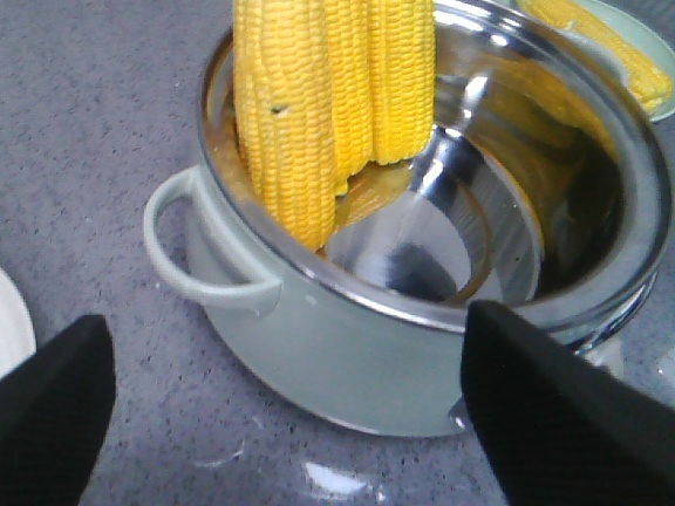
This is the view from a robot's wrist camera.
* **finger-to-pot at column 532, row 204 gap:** 29.3 centimeters
